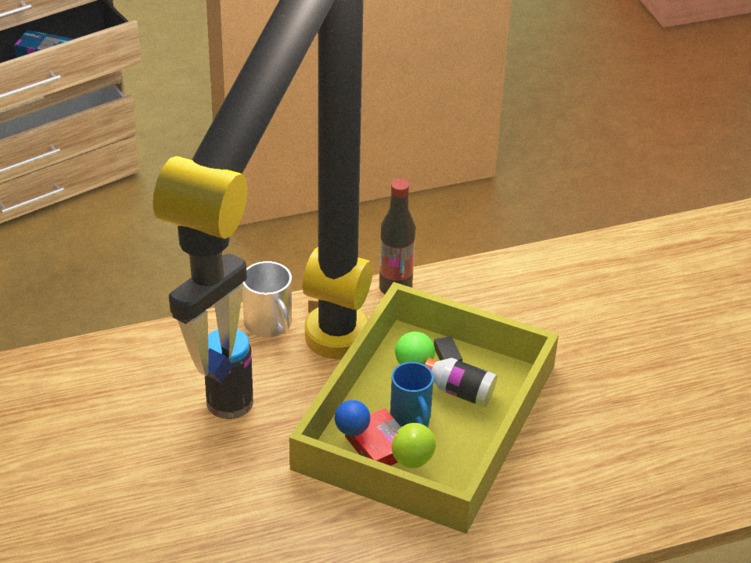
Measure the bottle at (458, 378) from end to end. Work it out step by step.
Real size ≈ 11.5 cm
Opposite edges: (428, 367), (493, 392)
Apparent size = √((493 − 428)² + (392 − 367)²) = 70 px
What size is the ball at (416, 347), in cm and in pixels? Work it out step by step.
Real size ≈ 6.5 cm
Opposite edges: (395, 347), (434, 348)
Apparent size = √((434 − 395)² + (348 − 347)²) = 39 px
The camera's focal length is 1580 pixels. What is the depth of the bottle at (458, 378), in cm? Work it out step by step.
Depth = focal length × real size ÷ apparent size = 1580 × 11.5 ÷ 70 = 259.6 cm
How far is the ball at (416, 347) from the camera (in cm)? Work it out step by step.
Depth = focal length × real size ÷ apparent size = 1580 × 6.5 ÷ 39 = 263.3 cm
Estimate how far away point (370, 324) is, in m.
2.628
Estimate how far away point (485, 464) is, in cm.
240.1
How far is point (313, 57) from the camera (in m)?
3.724
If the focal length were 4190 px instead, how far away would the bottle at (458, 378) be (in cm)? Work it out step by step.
Depth = focal length × real size ÷ apparent size = 4190 × 11.5 ÷ 70 = 688.4 cm
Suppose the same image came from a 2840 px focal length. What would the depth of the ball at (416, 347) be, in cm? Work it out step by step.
Depth = focal length × real size ÷ apparent size = 2840 × 6.5 ÷ 39 = 473.3 cm
